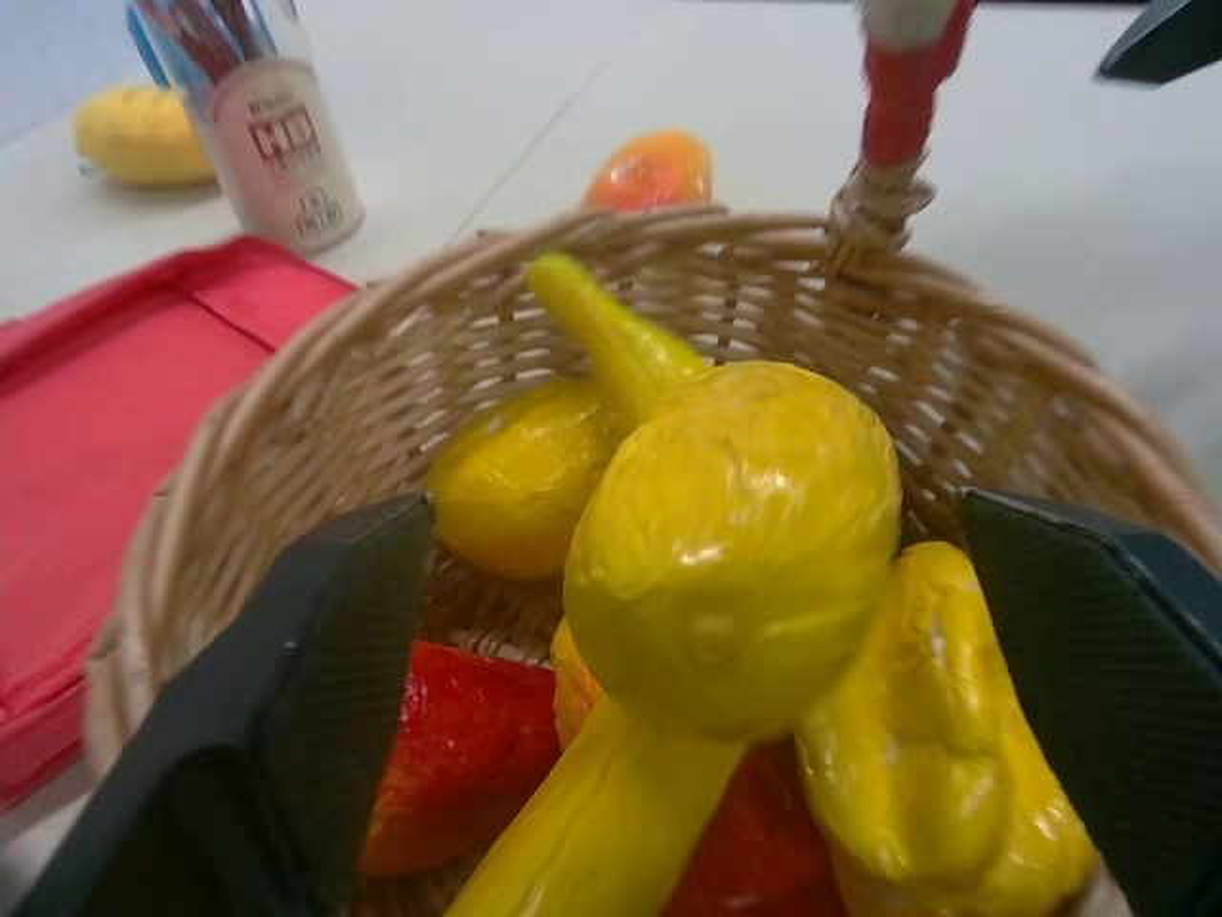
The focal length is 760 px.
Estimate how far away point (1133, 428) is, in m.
0.147
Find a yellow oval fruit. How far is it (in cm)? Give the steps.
Position in the image: (516, 476)
Edge pixels: (476, 567), (555, 380)
Apparent size = sqrt((555 - 476)^2 + (567 - 380)^2) = 203 px
Real size ≈ 5.8 cm
Distance = focal length * real size / apparent size = 760 * 5.8 / 203 = 21.7 cm
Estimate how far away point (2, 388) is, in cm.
30.9
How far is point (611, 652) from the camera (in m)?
0.109
